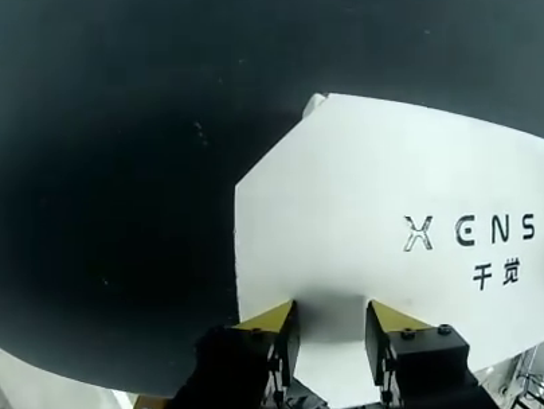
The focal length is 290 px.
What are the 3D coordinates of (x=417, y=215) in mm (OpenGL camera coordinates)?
(64, -5, -114)

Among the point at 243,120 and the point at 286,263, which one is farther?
the point at 243,120

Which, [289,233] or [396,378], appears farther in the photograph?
[289,233]

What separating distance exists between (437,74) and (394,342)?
0.167 meters

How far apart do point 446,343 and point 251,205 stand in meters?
0.087

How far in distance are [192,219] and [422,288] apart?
0.401ft

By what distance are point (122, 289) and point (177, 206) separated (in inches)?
2.58

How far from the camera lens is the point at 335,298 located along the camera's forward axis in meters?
0.114

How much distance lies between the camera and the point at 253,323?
0.312 ft

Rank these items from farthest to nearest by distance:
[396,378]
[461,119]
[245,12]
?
[245,12] > [461,119] > [396,378]

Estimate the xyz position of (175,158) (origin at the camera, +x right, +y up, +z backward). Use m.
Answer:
(-0.054, 0.025, -0.148)

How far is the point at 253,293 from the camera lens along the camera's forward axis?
0.388 ft

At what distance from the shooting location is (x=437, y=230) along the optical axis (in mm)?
114

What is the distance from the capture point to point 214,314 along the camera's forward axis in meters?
0.156

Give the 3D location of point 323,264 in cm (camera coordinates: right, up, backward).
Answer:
(2.1, -2.5, -11.4)

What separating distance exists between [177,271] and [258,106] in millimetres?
101

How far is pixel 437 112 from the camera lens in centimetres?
11.3

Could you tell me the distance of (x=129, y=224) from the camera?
0.490 feet

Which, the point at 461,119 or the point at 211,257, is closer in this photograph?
the point at 461,119

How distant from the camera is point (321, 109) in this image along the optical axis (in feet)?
0.366

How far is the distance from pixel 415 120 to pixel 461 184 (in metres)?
0.040

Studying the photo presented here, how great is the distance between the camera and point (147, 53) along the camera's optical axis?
0.142 meters

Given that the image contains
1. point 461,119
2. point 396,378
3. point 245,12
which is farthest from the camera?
point 245,12
